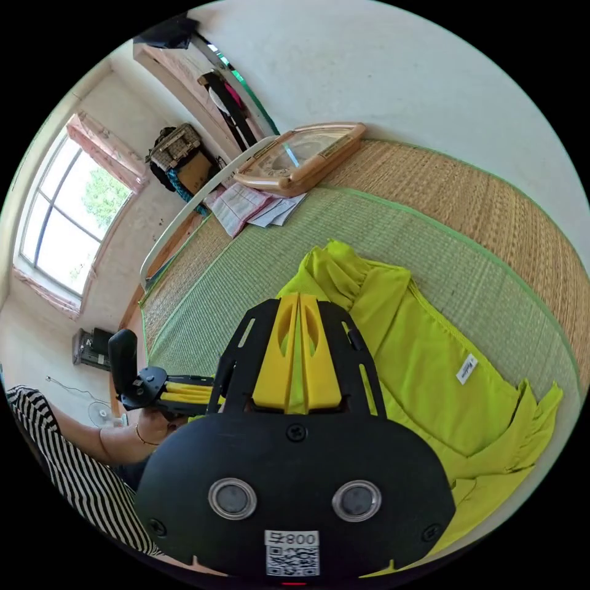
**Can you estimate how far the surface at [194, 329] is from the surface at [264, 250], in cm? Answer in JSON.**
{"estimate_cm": 26.4}

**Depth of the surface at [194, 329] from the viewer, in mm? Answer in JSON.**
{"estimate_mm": 388}

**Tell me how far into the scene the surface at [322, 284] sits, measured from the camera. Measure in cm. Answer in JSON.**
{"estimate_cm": 23.6}

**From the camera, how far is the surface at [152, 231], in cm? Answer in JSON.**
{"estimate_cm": 200.8}

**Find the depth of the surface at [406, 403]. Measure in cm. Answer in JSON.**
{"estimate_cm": 16.1}

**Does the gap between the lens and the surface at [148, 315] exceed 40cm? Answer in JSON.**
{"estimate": true}

